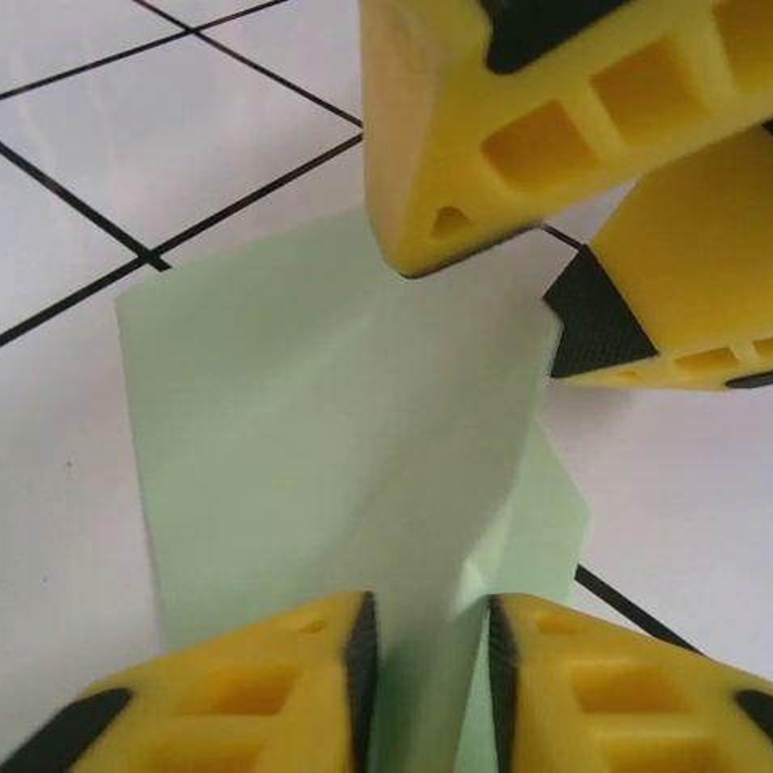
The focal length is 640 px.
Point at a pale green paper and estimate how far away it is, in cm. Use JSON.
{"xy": [332, 409], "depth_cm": 15.4}
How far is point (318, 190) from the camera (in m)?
0.212
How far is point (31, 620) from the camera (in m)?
0.121
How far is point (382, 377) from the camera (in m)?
0.161
